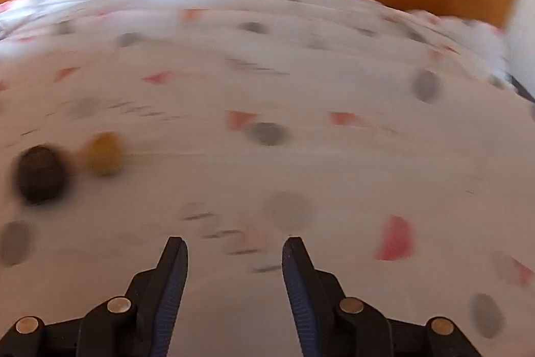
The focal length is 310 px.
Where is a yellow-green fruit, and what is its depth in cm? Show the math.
Location: (103, 152)
Edge pixels: (99, 133), (107, 175)
Size in pixels = √((107 − 99)² + (175 − 133)²) = 43 px
True size ≈ 2.6 cm
Depth = focal length × true size / size in pixels = 310 × 2.6 / 43 = 18.7 cm
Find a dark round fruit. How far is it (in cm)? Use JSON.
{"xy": [41, 170], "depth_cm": 16.2}
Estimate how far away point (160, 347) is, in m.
0.069
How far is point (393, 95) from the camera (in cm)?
25.2
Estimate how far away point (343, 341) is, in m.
0.066
